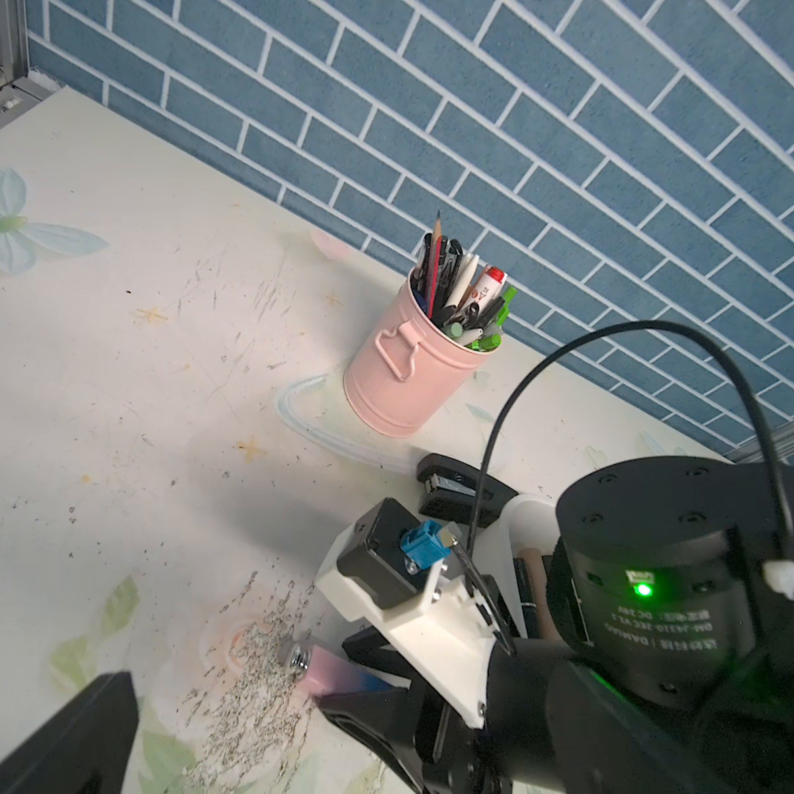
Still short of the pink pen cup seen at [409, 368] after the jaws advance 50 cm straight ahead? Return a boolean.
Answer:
False
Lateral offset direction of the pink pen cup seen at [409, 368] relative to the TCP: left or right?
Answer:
The answer is right.
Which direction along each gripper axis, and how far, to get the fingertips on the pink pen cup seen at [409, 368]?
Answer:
It's 5.6 cm to the right, 3.5 cm down and 27.6 cm forward.
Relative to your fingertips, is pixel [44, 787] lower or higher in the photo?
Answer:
In the photo, pixel [44, 787] appears lower than the fingertips.
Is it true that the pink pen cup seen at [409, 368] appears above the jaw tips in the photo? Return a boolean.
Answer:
True.
